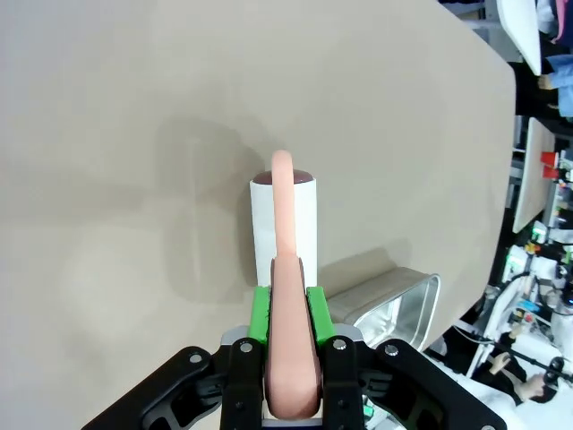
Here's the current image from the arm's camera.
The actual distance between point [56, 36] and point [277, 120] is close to 16.9 centimeters.
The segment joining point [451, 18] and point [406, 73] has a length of 17.6 centimeters.
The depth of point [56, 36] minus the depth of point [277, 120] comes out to -10.9 centimeters.
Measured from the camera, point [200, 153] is 21.2 centimeters away.
